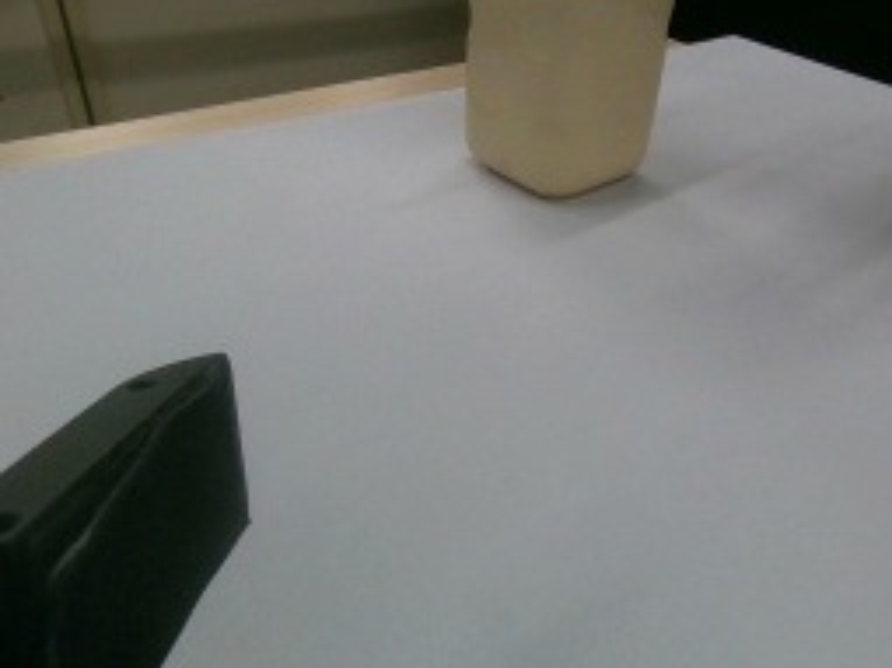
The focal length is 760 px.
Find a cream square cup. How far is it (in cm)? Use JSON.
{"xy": [564, 36], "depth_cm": 34.6}
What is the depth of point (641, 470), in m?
0.245
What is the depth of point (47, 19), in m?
1.258
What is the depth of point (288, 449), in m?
0.240
